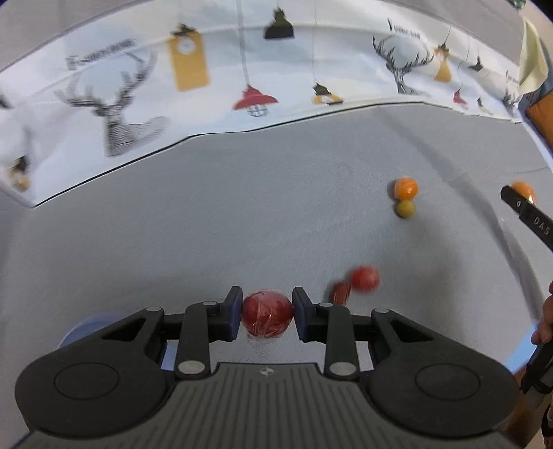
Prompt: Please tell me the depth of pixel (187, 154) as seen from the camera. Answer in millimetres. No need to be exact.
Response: 353

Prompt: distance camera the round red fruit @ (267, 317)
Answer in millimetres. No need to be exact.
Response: 122

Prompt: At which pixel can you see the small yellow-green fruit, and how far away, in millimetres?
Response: (405, 209), 322 mm

